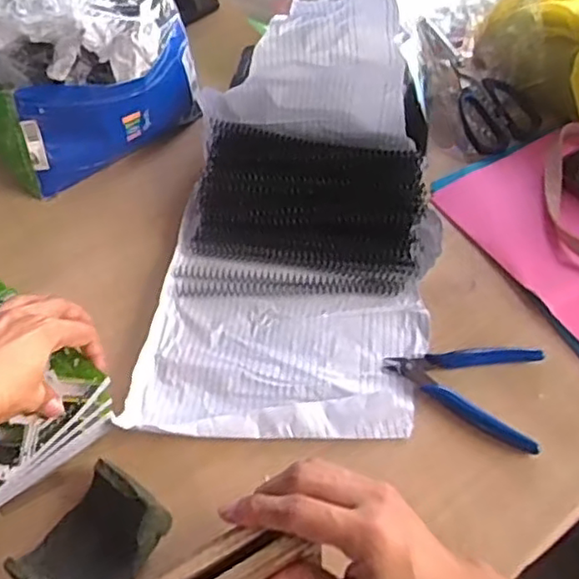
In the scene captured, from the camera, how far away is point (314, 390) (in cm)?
55.1

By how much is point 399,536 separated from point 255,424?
178 millimetres

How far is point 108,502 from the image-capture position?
1.585 ft

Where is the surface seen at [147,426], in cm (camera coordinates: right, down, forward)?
(-11.4, 10.6, 51.3)

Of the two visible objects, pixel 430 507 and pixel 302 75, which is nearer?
pixel 430 507

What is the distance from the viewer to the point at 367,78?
0.60 meters

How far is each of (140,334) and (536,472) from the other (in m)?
0.34

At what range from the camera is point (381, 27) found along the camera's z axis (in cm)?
57.6

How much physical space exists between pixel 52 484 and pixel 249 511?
0.22 m

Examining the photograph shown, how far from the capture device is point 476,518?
19.88 inches

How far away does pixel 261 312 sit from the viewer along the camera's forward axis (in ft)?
1.96

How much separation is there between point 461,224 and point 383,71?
18.2 centimetres

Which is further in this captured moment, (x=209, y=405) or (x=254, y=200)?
(x=254, y=200)

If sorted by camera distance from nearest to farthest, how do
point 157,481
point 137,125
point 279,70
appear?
point 157,481, point 279,70, point 137,125

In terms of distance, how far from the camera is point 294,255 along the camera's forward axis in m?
0.62

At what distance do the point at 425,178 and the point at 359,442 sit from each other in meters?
0.31

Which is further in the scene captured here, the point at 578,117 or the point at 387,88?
the point at 578,117

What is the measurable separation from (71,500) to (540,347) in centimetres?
40.9

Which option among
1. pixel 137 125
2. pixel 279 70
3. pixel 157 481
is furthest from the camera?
pixel 137 125

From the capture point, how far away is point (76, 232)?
0.66m

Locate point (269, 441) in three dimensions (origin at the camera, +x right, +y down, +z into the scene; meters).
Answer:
(-0.018, 0.118, 0.524)

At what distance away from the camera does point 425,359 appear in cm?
56.4

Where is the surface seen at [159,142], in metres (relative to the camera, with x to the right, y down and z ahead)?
(-0.157, -0.179, 0.739)
